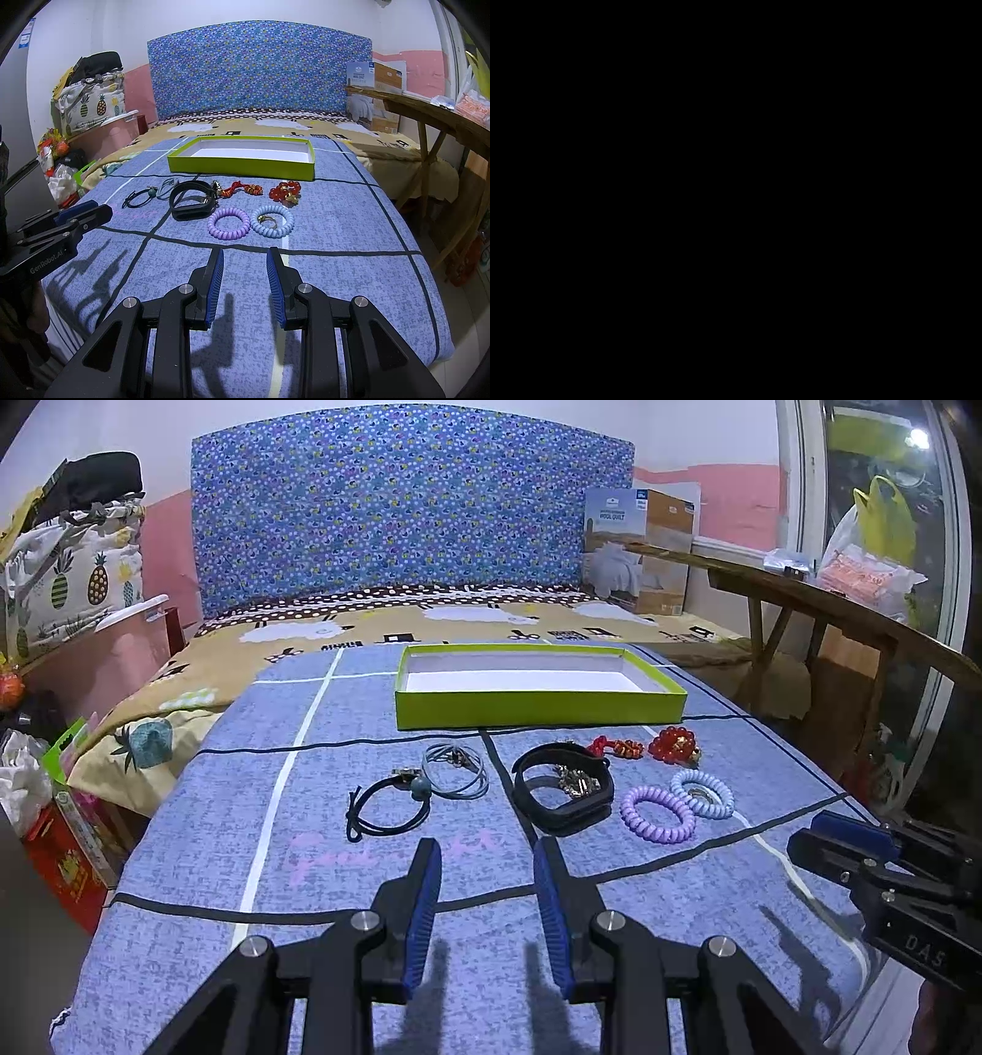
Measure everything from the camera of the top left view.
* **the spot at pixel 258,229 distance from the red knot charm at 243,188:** 0.10m
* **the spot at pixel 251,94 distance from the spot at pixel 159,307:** 1.59m
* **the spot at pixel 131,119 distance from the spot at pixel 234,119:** 0.73m
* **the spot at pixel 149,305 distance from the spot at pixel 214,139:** 0.45m
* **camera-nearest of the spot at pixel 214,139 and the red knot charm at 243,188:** the red knot charm at 243,188
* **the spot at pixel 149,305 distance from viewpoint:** 0.07m
